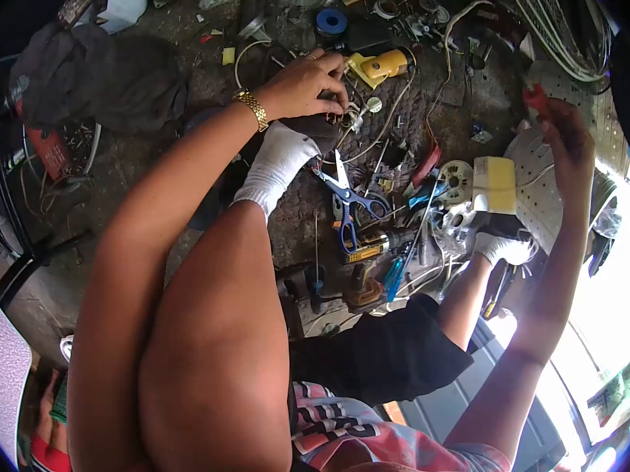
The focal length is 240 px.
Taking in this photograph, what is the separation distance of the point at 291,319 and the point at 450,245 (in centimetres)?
49.0

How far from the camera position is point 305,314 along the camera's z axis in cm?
72.7

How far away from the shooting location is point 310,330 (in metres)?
0.744

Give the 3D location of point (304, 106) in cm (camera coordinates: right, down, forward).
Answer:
(-1.3, -16.7, 28.2)

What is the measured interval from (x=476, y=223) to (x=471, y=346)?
0.435 meters

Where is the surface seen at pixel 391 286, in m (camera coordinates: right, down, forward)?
(0.224, 0.147, 0.680)

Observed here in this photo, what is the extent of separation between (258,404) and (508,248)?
2.474ft

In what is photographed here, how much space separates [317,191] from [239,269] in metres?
0.341

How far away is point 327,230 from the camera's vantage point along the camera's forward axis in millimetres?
579

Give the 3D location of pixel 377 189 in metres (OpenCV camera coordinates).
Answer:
(0.138, -0.104, 0.524)

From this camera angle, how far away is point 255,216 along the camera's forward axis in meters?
0.305

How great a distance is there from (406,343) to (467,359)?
139 millimetres

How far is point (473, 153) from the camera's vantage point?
507 millimetres

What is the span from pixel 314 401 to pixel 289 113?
1.171 ft

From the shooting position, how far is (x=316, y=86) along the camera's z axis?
27.1cm

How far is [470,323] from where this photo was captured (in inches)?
17.36

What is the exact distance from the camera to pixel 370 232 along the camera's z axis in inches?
22.37

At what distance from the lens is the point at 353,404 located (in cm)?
24.2
